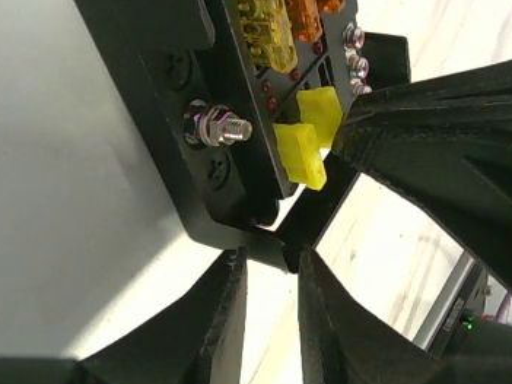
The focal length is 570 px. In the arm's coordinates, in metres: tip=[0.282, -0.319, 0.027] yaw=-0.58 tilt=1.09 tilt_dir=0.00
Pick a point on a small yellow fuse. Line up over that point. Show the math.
Small yellow fuse: at (263, 12)
Spot straight below the gripper: (246, 255)
Offset right in the image ≈ -0.008 m (as if seen from straight overhead; perspective puts the point's pixel right of the landing spot)
Offset up in the image ≈ 0.062 m
Image right, in the arm's axes = (cos(yaw), sin(yaw)) = (cos(-0.58), sin(-0.58)) = (0.836, -0.548)
Image up, in the arm's axes = (-sin(yaw), cos(yaw)) = (0.548, 0.836)
Move = offset right × image right + offset up × image up = -0.008 × (0.836, -0.548) + 0.062 × (0.548, 0.836) = (0.027, 0.056) m
New position = tip + move = (0.282, -0.319) + (0.027, 0.056) = (0.309, -0.263) m
Length of the move = √(0.027² + 0.056²) = 0.062 m
Lined up already (within 0.02 m)? 0.062 ≥ 0.02, so no
